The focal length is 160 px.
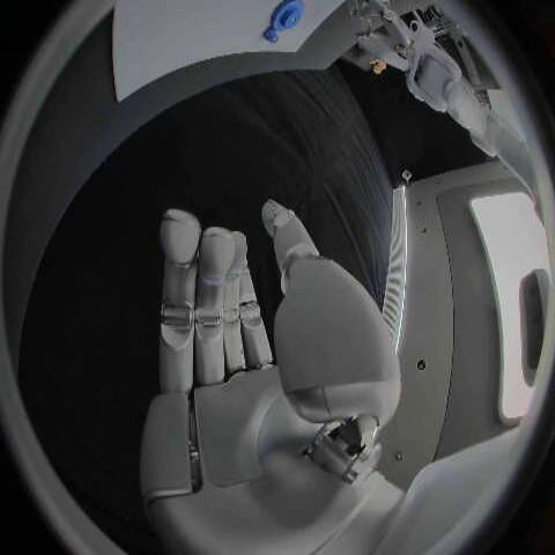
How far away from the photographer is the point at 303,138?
2.831ft

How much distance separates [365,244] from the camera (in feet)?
4.459

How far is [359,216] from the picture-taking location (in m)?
1.284

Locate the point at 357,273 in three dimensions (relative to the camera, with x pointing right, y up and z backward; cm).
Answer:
(72.8, 2.5, -122.6)

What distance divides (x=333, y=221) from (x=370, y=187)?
99.4cm

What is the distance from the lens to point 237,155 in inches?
23.74

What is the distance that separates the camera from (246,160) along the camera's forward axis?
63.4 cm

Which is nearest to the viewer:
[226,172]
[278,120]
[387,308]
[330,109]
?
[226,172]

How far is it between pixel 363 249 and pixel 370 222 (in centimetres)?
34.6

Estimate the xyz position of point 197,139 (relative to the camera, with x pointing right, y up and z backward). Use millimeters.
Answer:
(-290, 420, -460)

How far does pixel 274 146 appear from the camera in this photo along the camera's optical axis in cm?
72.9

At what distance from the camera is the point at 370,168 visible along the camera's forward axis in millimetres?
1549

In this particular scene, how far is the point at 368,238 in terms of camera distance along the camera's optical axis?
139.4cm

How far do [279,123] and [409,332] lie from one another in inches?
72.66

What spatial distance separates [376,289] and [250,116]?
173.2 cm

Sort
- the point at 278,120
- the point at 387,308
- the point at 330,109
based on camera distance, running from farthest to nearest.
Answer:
1. the point at 387,308
2. the point at 330,109
3. the point at 278,120

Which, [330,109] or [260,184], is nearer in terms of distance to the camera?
[260,184]

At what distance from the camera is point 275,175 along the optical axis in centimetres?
73.7

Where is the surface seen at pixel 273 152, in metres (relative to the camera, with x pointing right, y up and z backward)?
(0.000, 0.532, -0.725)

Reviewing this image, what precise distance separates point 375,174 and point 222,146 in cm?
201.8

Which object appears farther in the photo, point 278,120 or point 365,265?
point 365,265

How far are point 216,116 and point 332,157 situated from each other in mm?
919

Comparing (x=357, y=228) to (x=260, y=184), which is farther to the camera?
(x=357, y=228)
